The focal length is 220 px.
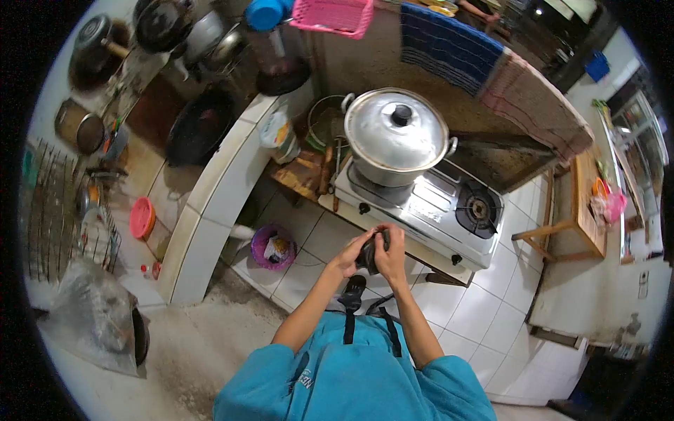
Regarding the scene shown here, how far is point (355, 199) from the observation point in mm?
806

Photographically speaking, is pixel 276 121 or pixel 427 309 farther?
pixel 427 309

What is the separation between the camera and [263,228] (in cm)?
124.8

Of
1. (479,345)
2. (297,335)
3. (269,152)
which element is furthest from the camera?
(479,345)

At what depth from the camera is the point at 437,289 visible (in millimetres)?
1299

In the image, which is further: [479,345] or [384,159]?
[479,345]

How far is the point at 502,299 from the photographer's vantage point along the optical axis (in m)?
1.259

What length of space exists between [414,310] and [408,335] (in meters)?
0.061

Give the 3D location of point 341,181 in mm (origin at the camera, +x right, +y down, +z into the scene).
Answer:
(-27, -117, 801)

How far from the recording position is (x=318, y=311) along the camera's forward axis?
17.24 inches

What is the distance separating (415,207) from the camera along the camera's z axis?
76.5cm

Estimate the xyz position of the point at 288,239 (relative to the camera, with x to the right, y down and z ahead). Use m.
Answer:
(-0.383, 0.166, 1.336)

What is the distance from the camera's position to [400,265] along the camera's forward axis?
448 mm

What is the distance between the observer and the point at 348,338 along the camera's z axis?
446 mm

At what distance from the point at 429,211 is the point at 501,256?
43.96 inches

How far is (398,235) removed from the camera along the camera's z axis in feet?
1.545

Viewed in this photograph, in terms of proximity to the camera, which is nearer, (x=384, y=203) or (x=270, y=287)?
(x=384, y=203)

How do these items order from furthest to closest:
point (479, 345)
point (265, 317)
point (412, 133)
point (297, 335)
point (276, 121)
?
point (479, 345) → point (265, 317) → point (276, 121) → point (412, 133) → point (297, 335)

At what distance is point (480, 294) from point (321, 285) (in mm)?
1384

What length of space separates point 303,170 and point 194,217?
0.504m

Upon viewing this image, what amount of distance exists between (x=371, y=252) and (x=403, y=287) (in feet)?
0.348

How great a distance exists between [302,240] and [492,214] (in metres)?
1.125

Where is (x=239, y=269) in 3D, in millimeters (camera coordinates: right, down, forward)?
(-766, 394, 1334)
